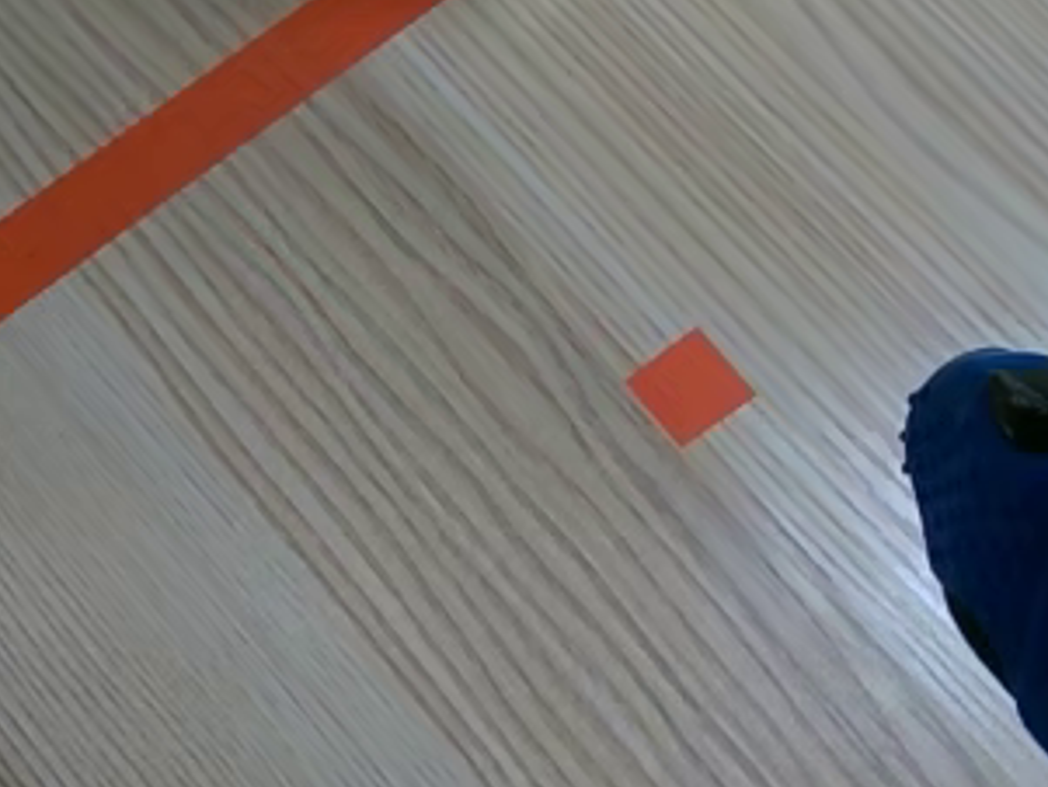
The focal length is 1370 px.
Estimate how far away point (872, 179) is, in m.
0.302
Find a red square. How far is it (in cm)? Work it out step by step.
Location: (687, 388)
Edge pixels: (653, 414), (726, 361)
Apparent size = √((726 − 653)² + (414 − 361)²) = 90 px
Actual size ≈ 2.0 cm
Depth = focal length × actual size ÷ apparent size = 1370 × 2.0 ÷ 90 = 30.4 cm
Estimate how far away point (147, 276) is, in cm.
29.7
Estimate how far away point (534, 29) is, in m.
0.314
